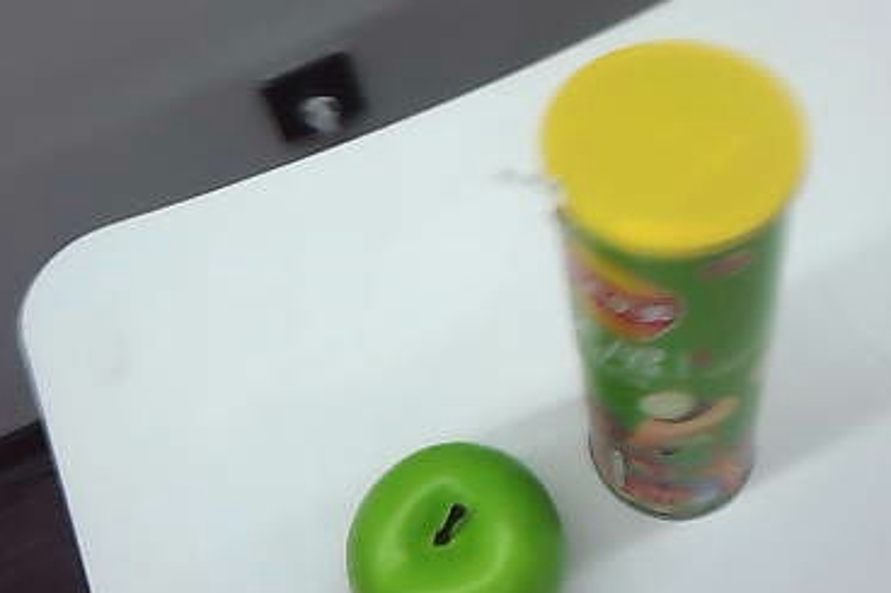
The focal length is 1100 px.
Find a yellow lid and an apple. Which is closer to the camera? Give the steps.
Yellow lid: pixel (674, 139), depth ≈ 29.7 cm
Apple: pixel (453, 550), depth ≈ 37.8 cm
Compare the depths: 29.7 < 37.8
Answer: yellow lid
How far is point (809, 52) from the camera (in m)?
0.571
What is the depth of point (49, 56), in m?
0.897
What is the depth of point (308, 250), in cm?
54.8
